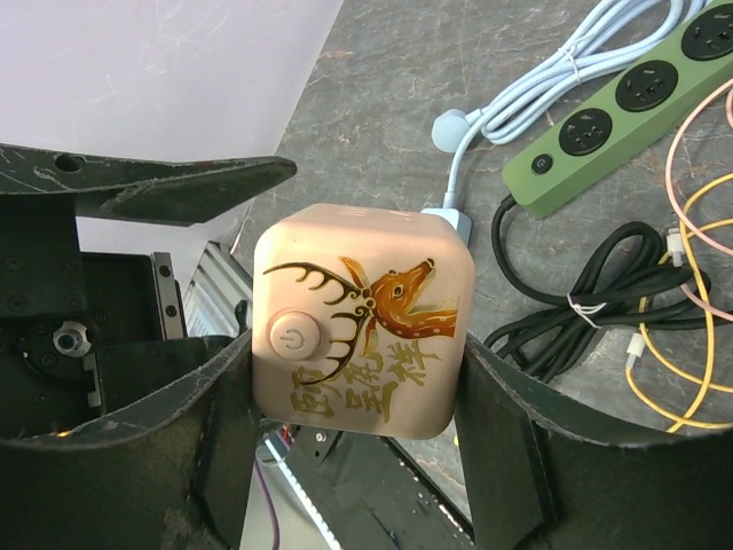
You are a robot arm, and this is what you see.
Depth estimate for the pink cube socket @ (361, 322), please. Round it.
4 in

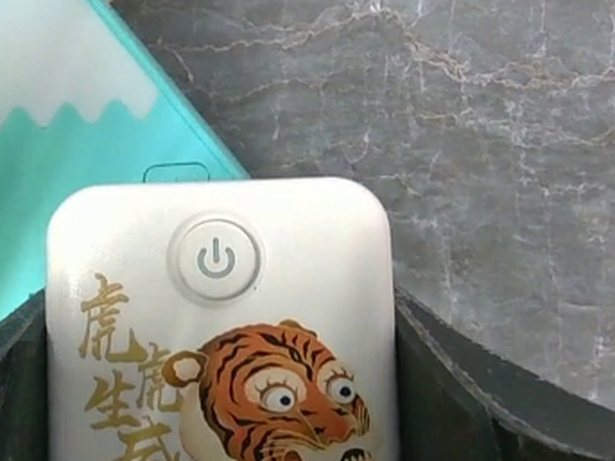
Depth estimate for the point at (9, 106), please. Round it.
6 in

